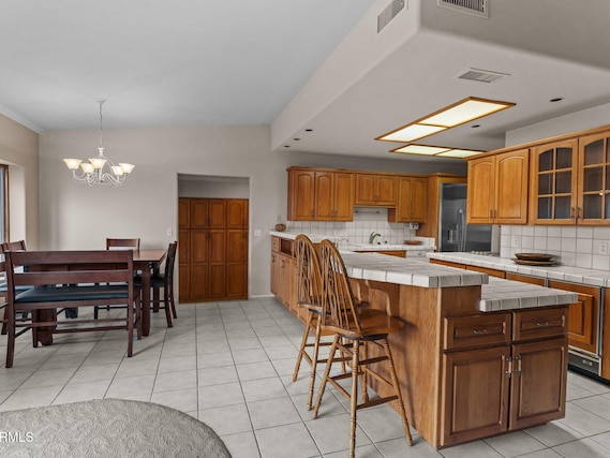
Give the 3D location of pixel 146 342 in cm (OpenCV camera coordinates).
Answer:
(-161, 115, 350)

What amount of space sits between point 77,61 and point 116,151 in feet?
7.30

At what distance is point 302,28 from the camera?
2.66 metres

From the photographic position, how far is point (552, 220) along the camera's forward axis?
10.9ft

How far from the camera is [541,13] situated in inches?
84.8

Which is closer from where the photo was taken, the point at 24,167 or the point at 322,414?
the point at 322,414

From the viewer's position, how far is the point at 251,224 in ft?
17.8

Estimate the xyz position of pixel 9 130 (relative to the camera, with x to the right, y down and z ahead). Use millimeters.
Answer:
(-3490, -1163, 4049)

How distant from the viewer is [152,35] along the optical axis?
2.57 meters

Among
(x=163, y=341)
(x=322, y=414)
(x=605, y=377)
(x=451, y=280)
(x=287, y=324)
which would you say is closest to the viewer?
(x=451, y=280)

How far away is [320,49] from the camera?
3018 millimetres

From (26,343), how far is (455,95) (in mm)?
4602

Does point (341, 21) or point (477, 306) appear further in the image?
point (341, 21)

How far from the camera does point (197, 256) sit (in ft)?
19.7

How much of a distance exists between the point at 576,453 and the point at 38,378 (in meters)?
3.61

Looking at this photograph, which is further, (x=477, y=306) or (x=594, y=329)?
(x=594, y=329)

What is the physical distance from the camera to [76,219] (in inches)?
190

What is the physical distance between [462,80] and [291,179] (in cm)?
315

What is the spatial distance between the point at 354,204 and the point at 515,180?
2.37 meters

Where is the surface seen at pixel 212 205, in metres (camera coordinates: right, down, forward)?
(-1.61, -0.41, 6.03)

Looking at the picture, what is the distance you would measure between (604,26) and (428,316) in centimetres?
230

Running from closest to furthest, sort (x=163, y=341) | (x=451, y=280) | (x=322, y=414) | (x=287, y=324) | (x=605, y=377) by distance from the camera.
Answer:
(x=451, y=280), (x=322, y=414), (x=605, y=377), (x=163, y=341), (x=287, y=324)

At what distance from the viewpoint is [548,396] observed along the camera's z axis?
6.71 feet
